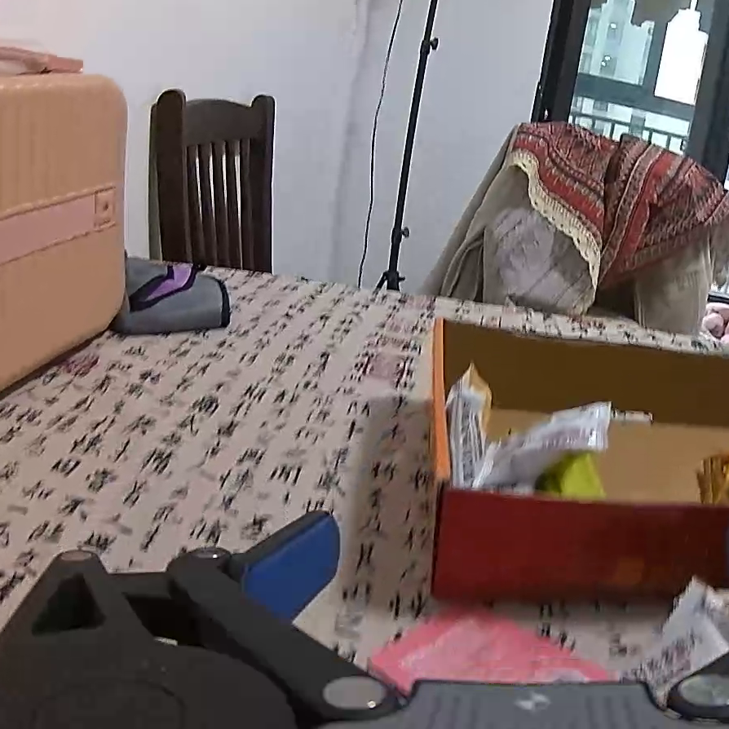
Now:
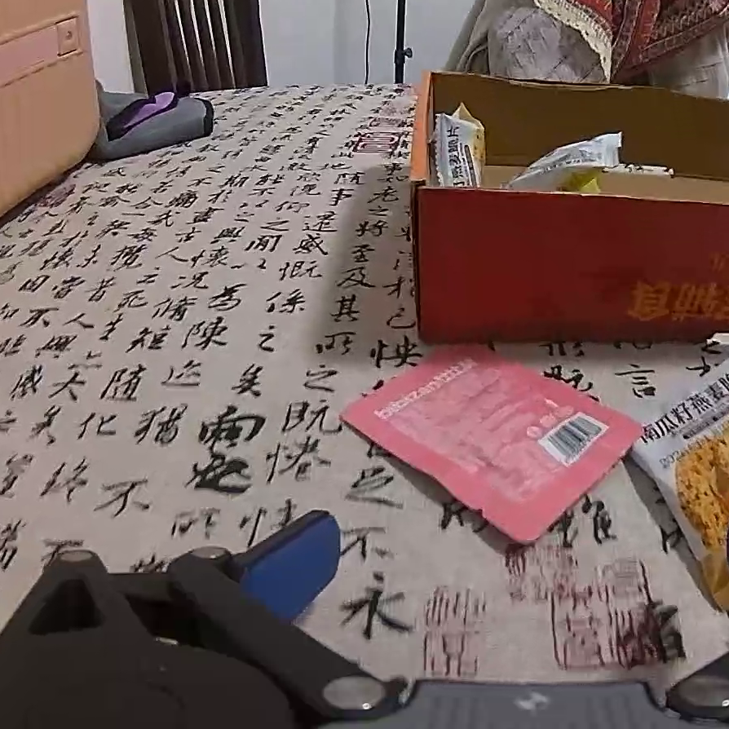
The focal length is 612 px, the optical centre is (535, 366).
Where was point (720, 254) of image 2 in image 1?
[688, 540]
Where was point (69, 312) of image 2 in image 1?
[106, 510]
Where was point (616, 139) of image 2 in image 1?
[606, 410]
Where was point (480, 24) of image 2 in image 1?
[478, 220]
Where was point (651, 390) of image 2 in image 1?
[623, 649]
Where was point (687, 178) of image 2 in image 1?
[665, 425]
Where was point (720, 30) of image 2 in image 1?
[704, 238]
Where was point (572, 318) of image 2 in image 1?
[560, 587]
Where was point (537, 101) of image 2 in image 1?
[536, 355]
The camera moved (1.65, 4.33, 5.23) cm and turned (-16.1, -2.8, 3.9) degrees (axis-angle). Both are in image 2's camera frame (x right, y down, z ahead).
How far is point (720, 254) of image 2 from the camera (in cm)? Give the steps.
Same point in image 1: (688, 540)
Lens distortion: too large to triangulate
Depth by eye ~ 23.9 cm
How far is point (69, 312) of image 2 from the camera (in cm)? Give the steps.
Same point in image 1: (106, 510)
Lens distortion: too large to triangulate
Depth by eye ~ 24.6 cm
